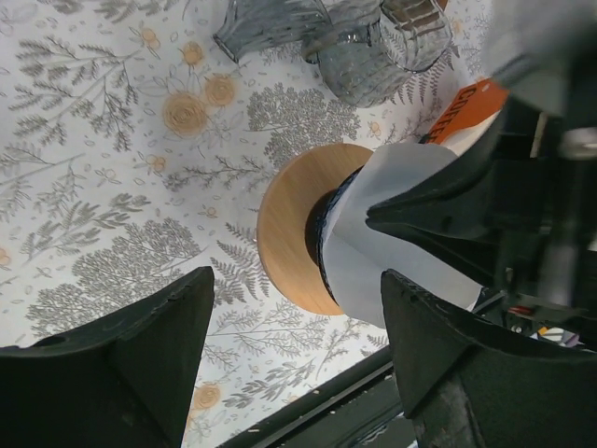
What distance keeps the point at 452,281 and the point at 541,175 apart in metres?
0.12

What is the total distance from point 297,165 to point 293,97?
174 mm

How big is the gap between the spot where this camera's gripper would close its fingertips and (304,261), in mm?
93

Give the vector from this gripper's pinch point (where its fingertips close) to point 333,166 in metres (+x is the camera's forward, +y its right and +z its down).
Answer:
(0.094, 0.024, -0.060)

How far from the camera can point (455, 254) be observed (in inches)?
7.15

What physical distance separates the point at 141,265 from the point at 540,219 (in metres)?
0.32

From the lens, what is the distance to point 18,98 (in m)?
0.28

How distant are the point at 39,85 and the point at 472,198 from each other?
1.078 feet

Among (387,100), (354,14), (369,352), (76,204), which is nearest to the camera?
(76,204)

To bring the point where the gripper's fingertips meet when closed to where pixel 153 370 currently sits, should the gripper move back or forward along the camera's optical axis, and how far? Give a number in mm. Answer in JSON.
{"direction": "back", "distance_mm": 61}

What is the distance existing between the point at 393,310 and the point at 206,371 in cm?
30.4

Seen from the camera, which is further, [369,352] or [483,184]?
[369,352]

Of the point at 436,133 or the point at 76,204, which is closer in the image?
the point at 76,204

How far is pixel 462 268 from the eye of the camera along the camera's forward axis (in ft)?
0.62

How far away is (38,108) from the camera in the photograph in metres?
0.29

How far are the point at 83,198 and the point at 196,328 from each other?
0.807 ft

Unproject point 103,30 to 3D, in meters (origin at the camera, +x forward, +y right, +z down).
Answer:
(0.301, -0.165, -0.165)

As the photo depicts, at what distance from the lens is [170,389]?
10.0 centimetres

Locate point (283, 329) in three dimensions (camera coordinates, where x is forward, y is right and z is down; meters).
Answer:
(0.405, -0.019, 0.113)

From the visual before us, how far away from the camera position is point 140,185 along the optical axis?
0.33 meters

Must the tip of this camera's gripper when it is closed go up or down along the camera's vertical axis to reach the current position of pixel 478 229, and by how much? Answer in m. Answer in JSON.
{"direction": "up", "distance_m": 0.019}

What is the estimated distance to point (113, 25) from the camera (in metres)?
0.30

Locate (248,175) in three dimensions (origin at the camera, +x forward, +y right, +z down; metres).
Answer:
(0.368, -0.052, -0.052)

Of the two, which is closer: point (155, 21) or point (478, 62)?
point (155, 21)

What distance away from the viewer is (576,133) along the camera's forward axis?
0.211ft

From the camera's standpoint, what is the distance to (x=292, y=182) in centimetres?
23.2

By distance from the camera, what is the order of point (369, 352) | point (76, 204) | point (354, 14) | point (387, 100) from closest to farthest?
point (76, 204) → point (354, 14) → point (387, 100) → point (369, 352)
